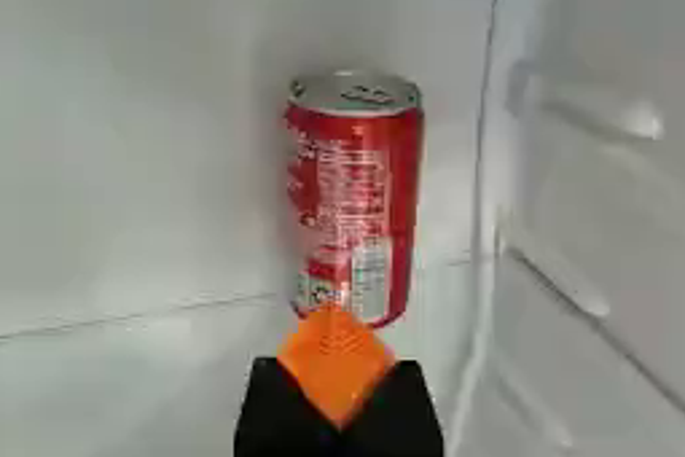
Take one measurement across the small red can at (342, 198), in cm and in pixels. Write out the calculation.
True size ≈ 5.2 cm
Endpoints: (288, 198), (417, 198)
Size in pixels = 417 - 288 = 129 px
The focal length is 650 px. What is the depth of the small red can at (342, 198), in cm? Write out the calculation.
Depth = focal length * true size / size in pixels = 650 * 5.2 / 129 = 26.2 cm
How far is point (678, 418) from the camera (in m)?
0.251
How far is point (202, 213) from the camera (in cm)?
30.2
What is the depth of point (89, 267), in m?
0.296
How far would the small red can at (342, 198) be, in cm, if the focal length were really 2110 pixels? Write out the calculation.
Depth = focal length * true size / size in pixels = 2110 * 5.2 / 129 = 85.1 cm
